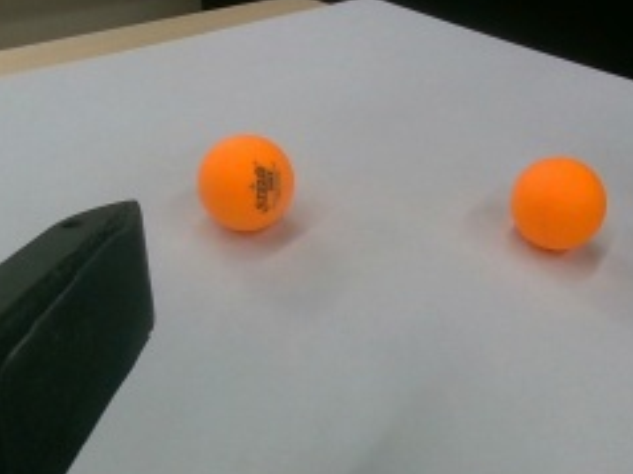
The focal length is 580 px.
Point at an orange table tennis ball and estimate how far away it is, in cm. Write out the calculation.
Pixel: (244, 168)
Edge pixels: (246, 136), (246, 231)
Size in the image = 231 - 136 = 95 px
Real size ≈ 3.9 cm
Distance from the camera = focal length * real size / size in the image = 580 * 3.9 / 95 = 23.8 cm
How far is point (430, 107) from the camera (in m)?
0.370
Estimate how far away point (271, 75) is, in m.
0.390
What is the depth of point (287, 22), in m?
0.485
